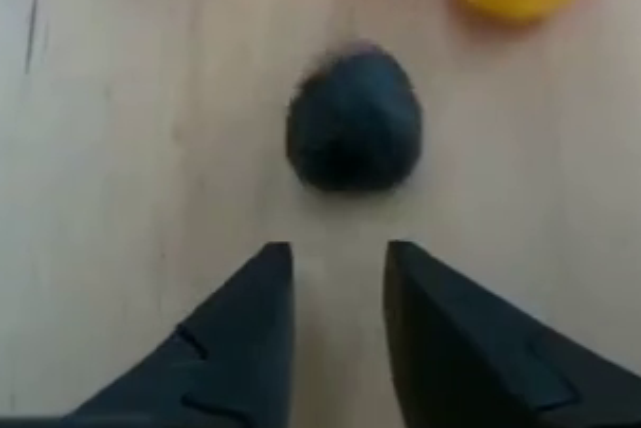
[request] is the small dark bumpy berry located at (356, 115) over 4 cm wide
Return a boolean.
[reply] False
